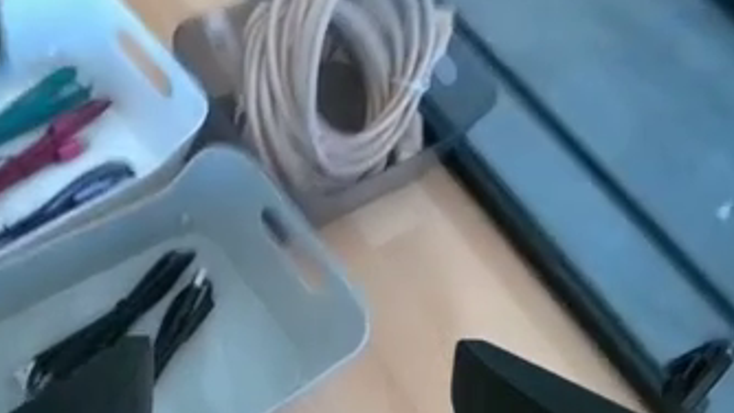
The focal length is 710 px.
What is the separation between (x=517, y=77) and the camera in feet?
7.02

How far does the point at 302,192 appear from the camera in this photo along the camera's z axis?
462 millimetres

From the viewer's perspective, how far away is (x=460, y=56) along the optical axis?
546 mm

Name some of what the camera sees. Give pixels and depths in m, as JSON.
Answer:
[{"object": "bins", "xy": [238, 343], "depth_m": 0.416}]

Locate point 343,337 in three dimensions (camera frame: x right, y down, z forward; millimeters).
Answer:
(-13, 70, 383)

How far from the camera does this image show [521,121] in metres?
2.04

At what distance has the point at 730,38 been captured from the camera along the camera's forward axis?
2670mm

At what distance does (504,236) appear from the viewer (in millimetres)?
553

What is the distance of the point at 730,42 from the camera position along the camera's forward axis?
2652 millimetres

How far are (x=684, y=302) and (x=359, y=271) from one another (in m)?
1.61

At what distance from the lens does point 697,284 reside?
1938mm

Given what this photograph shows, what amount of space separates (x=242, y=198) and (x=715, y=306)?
5.873 feet

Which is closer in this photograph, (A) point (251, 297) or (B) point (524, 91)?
(A) point (251, 297)

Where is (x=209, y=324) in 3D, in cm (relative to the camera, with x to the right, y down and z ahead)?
(-9.4, 7.0, 41.6)

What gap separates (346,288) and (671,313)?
1.66 metres

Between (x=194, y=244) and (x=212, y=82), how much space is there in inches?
4.15

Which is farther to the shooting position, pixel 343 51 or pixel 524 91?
pixel 524 91

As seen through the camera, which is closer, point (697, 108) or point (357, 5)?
point (357, 5)
